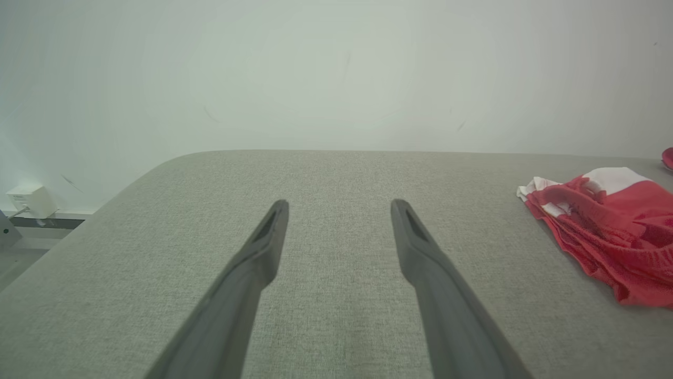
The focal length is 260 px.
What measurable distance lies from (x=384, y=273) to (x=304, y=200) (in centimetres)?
13.5

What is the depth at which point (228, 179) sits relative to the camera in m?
0.368

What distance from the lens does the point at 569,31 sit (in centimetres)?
49.1

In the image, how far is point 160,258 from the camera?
0.792 ft

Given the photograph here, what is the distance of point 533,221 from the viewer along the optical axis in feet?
0.889

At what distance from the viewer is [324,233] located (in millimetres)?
261

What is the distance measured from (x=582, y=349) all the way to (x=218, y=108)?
0.686 m

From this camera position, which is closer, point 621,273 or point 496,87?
point 621,273

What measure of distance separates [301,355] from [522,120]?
0.682 m

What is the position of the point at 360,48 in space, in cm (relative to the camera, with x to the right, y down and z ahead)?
(4.9, -31.3, 52.1)

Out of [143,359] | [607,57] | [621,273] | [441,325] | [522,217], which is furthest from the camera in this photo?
[607,57]

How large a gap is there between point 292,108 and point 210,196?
33.2cm

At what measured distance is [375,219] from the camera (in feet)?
0.907

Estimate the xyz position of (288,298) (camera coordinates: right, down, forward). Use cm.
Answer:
(-3.9, 7.8, 20.5)

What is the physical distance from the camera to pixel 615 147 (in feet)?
1.990

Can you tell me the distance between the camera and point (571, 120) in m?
0.579

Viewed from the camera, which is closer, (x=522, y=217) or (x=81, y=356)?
(x=81, y=356)

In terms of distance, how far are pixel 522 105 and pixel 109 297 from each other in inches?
30.40

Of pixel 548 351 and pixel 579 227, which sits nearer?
pixel 548 351

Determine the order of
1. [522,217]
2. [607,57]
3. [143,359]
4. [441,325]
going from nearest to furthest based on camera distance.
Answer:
1. [441,325]
2. [143,359]
3. [522,217]
4. [607,57]

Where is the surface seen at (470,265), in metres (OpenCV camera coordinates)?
(0.119, 0.057, 0.226)

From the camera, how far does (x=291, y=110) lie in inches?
23.05

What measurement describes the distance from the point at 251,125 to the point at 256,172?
0.275m
